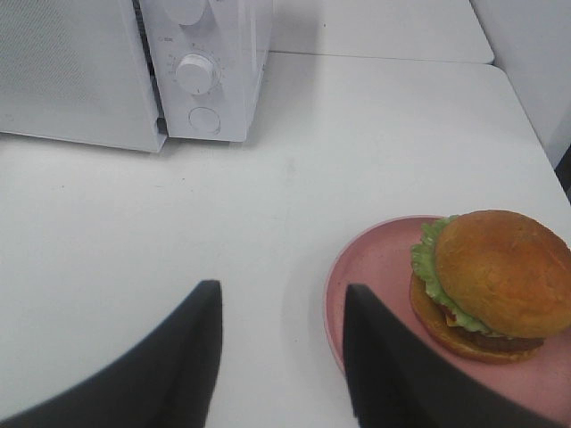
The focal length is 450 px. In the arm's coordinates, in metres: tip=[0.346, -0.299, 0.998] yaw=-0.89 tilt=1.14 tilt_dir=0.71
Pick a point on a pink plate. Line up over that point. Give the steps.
Pink plate: pixel (366, 267)
Where the gripper would land: below the image
Error right in the image ~ 0.069 m
Error up in the image ~ 0.181 m
Image right, in the arm's axes = (cos(yaw), sin(yaw)) = (cos(-0.89), sin(-0.89)) = (0.629, -0.777)
Image up, in the arm's axes = (-sin(yaw), cos(yaw)) = (0.777, 0.629)
Move = error right * image right + error up * image up = 0.069 * (0.629, -0.777) + 0.181 * (0.777, 0.629) = (0.184, 0.060) m
Goal = tip + move = (0.346, -0.299) + (0.184, 0.060) = (0.530, -0.239) m
Length of the move = sqrt(0.184**2 + 0.060**2) = 0.194 m
Lined up before moving (within 0.02 m)? 0.194 >= 0.02, so no
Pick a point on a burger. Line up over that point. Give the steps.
Burger: pixel (491, 282)
Where the gripper would land: below the image
Error right in the image ~ 0.133 m
Error up in the image ~ 0.107 m
Image right, in the arm's axes = (cos(yaw), sin(yaw)) = (cos(-0.89), sin(-0.89)) = (0.629, -0.777)
Image up, in the arm's axes = (-sin(yaw), cos(yaw)) = (0.777, 0.629)
Move = error right * image right + error up * image up = 0.133 * (0.629, -0.777) + 0.107 * (0.777, 0.629) = (0.167, -0.036) m
Goal = tip + move = (0.346, -0.299) + (0.167, -0.036) = (0.513, -0.335) m
Length of the move = sqrt(0.167**2 + (-0.036)**2) = 0.171 m
Lined up before moving (within 0.02 m)? 0.171 >= 0.02, so no
